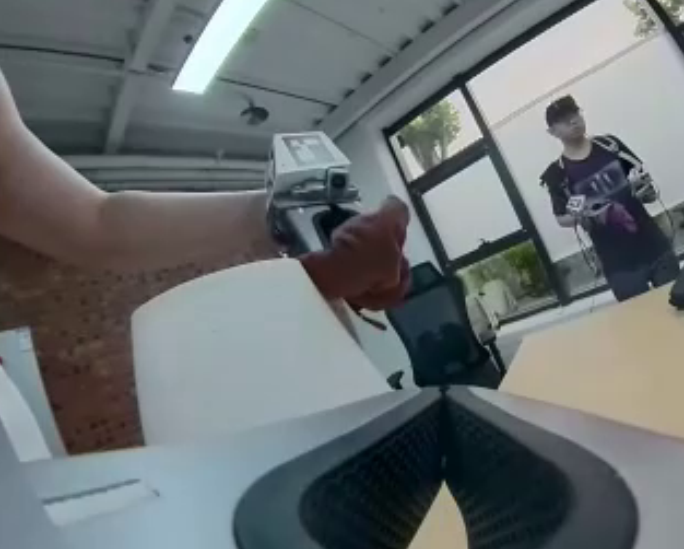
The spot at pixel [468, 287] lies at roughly two hundred eighty-six centimetres from the camera.
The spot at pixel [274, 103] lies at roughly two hundred seventy-two centimetres from the camera.
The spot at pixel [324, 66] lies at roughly two hundred forty-one centimetres from the camera.
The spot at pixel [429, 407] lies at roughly ten centimetres from the camera.
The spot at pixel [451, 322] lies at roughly one hundred ninety-two centimetres from the camera.
